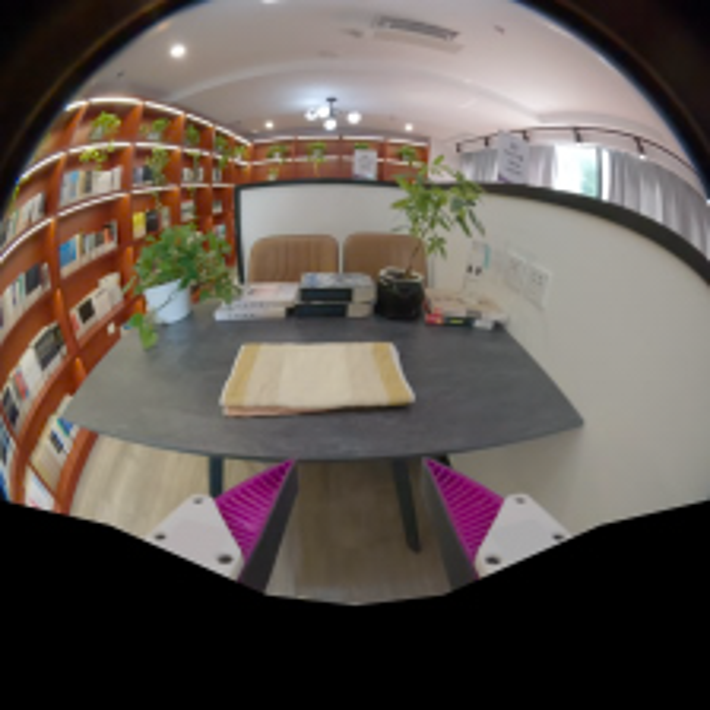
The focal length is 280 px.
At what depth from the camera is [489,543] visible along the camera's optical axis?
0.068 m

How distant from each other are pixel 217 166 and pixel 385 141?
2825 mm

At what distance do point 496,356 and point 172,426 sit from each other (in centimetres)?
71.1

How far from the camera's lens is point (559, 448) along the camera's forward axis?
48.4 centimetres

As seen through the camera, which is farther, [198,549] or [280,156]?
[280,156]

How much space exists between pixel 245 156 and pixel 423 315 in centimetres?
471.6

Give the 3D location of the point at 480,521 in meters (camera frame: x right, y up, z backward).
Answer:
(0.049, -0.066, -0.086)

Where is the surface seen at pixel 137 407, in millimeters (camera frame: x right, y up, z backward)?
(-433, -106, -415)

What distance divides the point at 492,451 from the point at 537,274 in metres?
0.578

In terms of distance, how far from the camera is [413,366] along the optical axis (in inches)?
22.68

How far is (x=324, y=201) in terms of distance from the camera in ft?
5.065

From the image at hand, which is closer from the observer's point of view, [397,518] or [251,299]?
[251,299]

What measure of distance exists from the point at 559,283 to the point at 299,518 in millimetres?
1156

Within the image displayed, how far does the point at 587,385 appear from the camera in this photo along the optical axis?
1.384 ft

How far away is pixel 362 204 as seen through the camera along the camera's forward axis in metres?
1.568

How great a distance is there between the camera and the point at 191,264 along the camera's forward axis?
0.652 meters

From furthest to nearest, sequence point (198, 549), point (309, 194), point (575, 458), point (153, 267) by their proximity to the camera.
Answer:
point (309, 194), point (153, 267), point (575, 458), point (198, 549)

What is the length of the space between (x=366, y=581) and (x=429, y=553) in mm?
265

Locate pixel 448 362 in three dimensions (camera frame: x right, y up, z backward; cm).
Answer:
(20.6, -1.9, -59.2)

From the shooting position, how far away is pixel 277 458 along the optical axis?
373 millimetres

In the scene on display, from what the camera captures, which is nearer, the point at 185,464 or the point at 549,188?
the point at 549,188

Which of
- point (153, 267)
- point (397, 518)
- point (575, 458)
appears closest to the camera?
point (575, 458)

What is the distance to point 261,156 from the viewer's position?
376.6 centimetres
